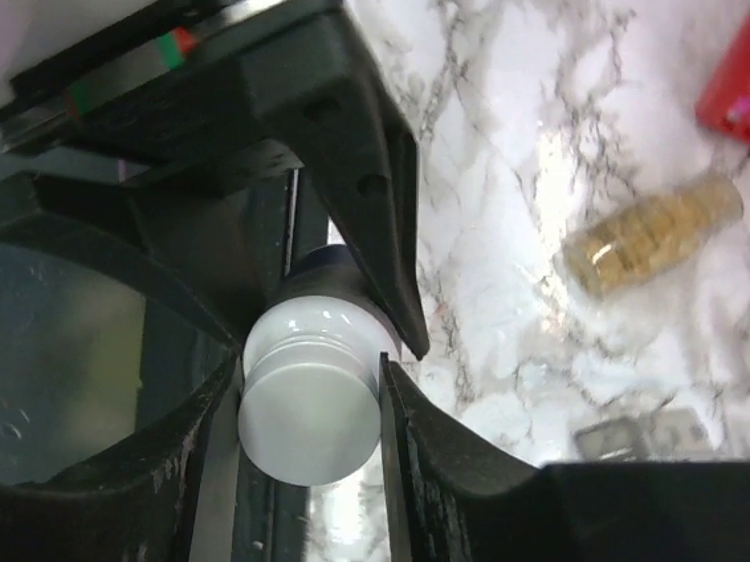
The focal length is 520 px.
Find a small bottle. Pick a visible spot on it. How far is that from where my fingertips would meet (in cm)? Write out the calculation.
Where the fingertips would meet: pixel (313, 374), depth ≈ 14.9 cm
Small bottle: pixel (651, 236), depth ≈ 31.8 cm
Forward = object depth - fingertip depth = 31.8 - 14.9 = 16.9 cm
Right of the fingertips ≈ 20.1 cm
Down from the fingertips ≈ -6.2 cm
Total distance = √(forward² + right² + down²) = √(16.9² + 20.1² + (-6.2)²) = 27.0 cm
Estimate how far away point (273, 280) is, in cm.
42.6
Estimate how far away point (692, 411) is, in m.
0.34
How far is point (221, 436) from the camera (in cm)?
10.6
